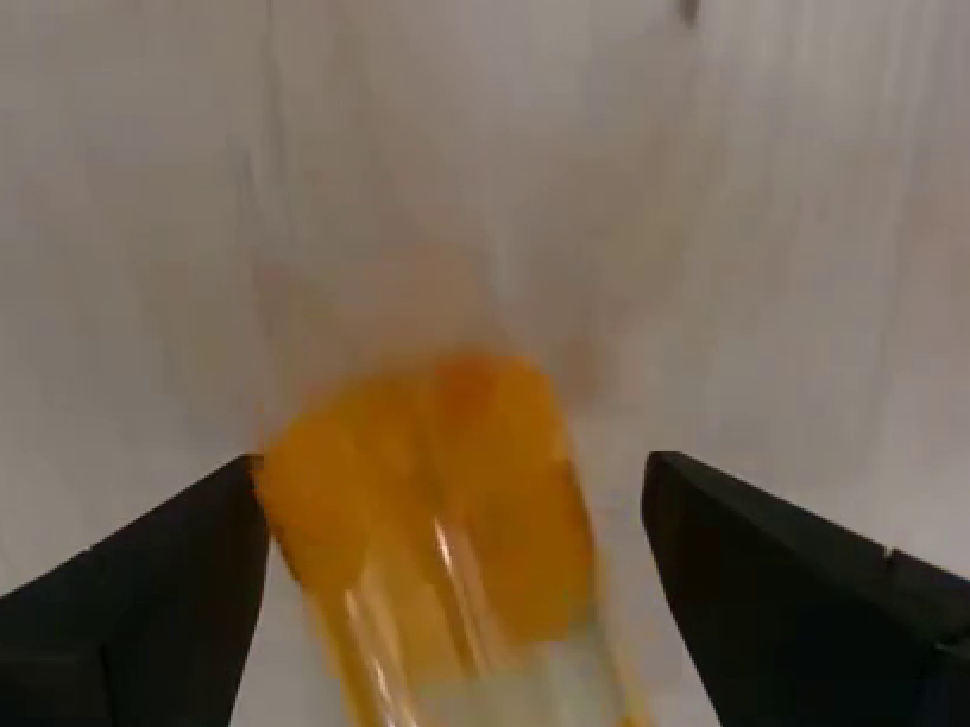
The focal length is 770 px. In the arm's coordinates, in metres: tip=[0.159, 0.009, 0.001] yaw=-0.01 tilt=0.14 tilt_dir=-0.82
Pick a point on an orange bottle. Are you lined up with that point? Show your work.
Orange bottle: pixel (417, 485)
Going straight down, the gripper lands at: (451, 467)
Error right in the image: about -0.005 m
Error up in the image: about -0.002 m
Image right, in the arm's axes = (cos(yaw), sin(yaw)) = (cos(-0.01), sin(-0.01)) = (1.000, -0.010)
Image up, in the arm's axes = (-sin(yaw), cos(yaw)) = (0.010, 1.000)
Move = error right * image right + error up * image up = -0.005 * (1.000, -0.010) + (-0.002) * (0.010, 1.000) = (-0.005, -0.002) m
Goal = tip + move = (0.159, 0.009) + (-0.005, -0.002) = (0.154, 0.007) m
Length of the move = sqrt((-0.005)^2 + (-0.002)^2) = 0.005 m
Lined up (within 0.02 m)? 0.005 < 0.02, so yes
